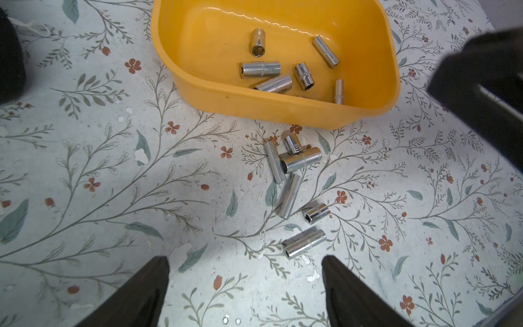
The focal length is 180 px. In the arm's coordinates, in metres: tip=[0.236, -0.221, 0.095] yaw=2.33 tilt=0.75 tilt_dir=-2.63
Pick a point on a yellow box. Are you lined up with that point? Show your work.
Yellow box: pixel (200, 31)
Spot straight below the gripper: (229, 241)
Error right in the picture ≈ -0.041 m
Error up in the picture ≈ 0.227 m
Picture right, in the arm's axes = (cos(yaw), sin(yaw)) = (cos(2.33), sin(2.33)) = (-0.688, 0.725)
Picture up, in the arm's axes = (-sin(yaw), cos(yaw)) = (-0.725, -0.688)
Move = error right × picture right + error up × picture up = -0.041 × (-0.688, 0.725) + 0.227 × (-0.725, -0.688) = (-0.136, -0.186) m
Target = tip + move = (0.236, -0.221) + (-0.136, -0.186) = (0.100, -0.407) m
Distance to move = √((-0.136)² + (-0.186)²) = 0.230 m
Lined up (within 0.02 m)? 0.230 ≥ 0.02, so no
